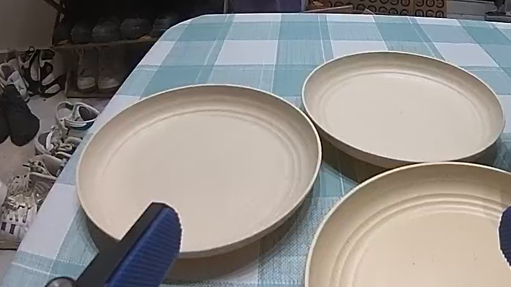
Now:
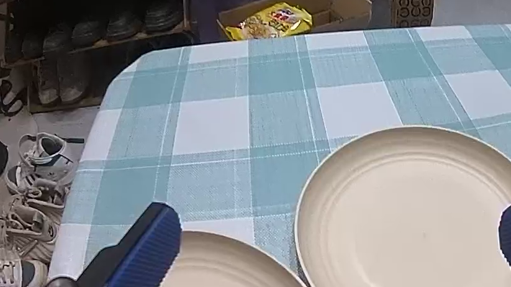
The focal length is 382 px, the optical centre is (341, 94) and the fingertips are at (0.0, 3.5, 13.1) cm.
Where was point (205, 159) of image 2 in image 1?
[239, 67]
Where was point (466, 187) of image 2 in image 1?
[440, 94]
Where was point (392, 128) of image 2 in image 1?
[383, 52]
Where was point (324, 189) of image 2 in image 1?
[327, 79]
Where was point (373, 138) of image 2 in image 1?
[368, 57]
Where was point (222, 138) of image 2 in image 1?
[254, 57]
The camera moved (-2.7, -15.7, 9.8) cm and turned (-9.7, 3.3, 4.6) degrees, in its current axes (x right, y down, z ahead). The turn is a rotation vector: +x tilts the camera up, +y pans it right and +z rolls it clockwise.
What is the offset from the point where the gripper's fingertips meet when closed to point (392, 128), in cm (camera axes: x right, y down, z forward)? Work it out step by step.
Same point in image 1: (383, 52)
Lens distortion: small
With the camera's turn undone = (383, 52) rotated by (9.7, -3.3, -4.6) degrees = (356, -17)
Shift in y = -17 - 128 = -145 px
Pixels from centre = -17 - 94 = -111 px
Depth = (focal length * move down - pixels from centre * move ahead) / shift = (382 * (-15.7) - (-111) * 9.8) / (-145) = (-5997.4 - (-1087.8)) / (-145) = -4909.6 / (-145) = 33.9 cm
Right of the camera = (x - centre x) * depth / focal length = (392 - 341) * 33.9 / 382 = 4.5 cm
Down from the camera = (y - centre y) * depth / focal length = (128 - 94) * 33.9 / 382 = 3.0 cm
Offset = (right, down, depth) - fingertips = (4.5, 3.0, 33.9) - (0.0, 3.5, 13.1) = (4.5, -0.5, 20.8) cm
Is that point where the fingertips would close? no
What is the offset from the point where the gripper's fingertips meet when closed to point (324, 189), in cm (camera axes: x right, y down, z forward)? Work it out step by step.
Same point in image 1: (327, 79)
Lens distortion: small
With the camera's turn undone = (327, 79) rotated by (9.7, -3.3, -4.6) degrees = (301, 15)
Shift in y = 15 - 189 = -174 px
Pixels from centre = 15 - 94 = -79 px
Depth = (focal length * move down - pixels from centre * move ahead) / shift = (382 * (-15.7) - (-79) * 9.8) / (-174) = (-5997.4 - (-774.2)) / (-174) = -5223.2 / (-174) = 30.0 cm
Right of the camera: about -1.3 cm
Down from the camera: about 7.7 cm
Offset = (right, down, depth) - fingertips = (-1.3, 7.7, 30.0) - (0.0, 3.5, 13.1) = (-1.3, 4.2, 16.9) cm
Is that point where the fingertips would close? no
